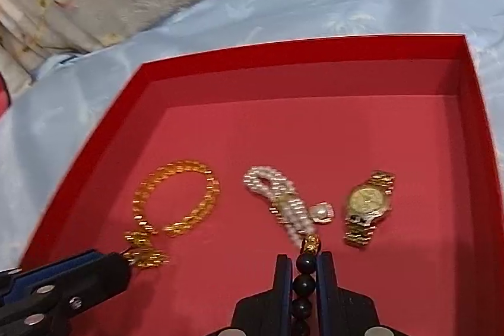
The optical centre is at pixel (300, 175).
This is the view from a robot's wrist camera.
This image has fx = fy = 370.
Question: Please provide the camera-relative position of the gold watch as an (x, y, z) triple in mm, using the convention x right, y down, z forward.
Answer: (33, 13, 183)

